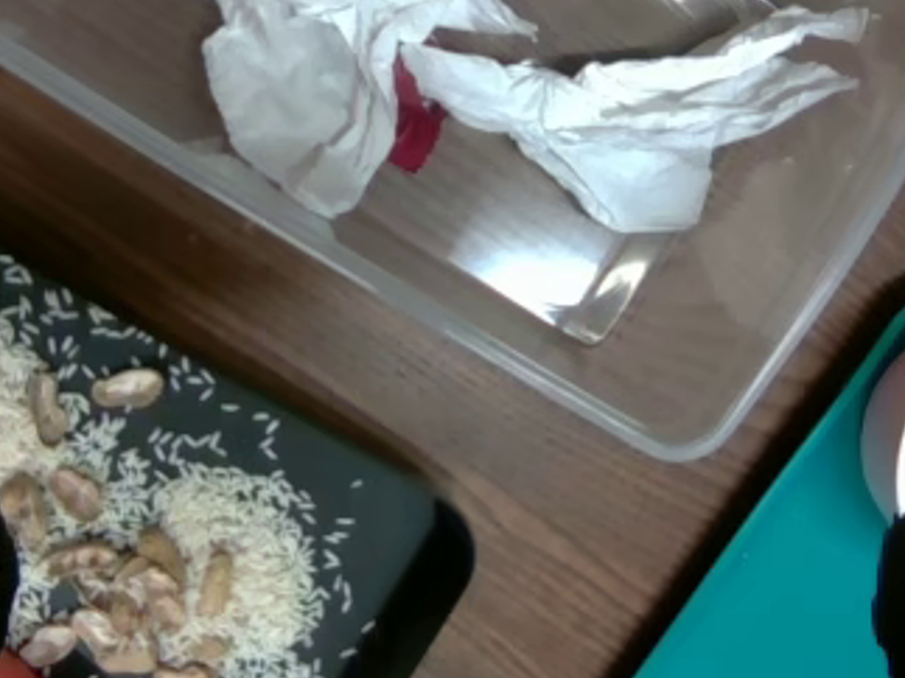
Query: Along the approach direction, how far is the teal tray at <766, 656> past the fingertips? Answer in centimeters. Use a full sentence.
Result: The forward offset of the teal tray at <766, 656> from the gripper's fingertips along the tool axis is 19.5cm.
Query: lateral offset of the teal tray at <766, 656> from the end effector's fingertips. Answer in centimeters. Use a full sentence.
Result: Measured sideways from the fingers, the position of the teal tray at <766, 656> is 13.4cm to the right.
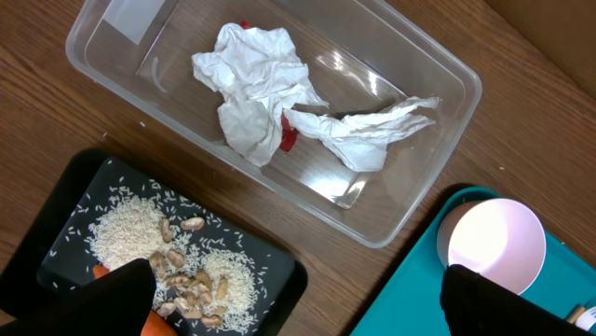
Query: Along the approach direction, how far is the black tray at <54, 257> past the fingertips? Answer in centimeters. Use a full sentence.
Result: The forward offset of the black tray at <54, 257> from the gripper's fingertips along the tool axis is 18.1cm.
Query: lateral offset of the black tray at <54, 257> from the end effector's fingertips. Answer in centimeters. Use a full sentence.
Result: Measured sideways from the fingers, the position of the black tray at <54, 257> is 26.9cm to the left.
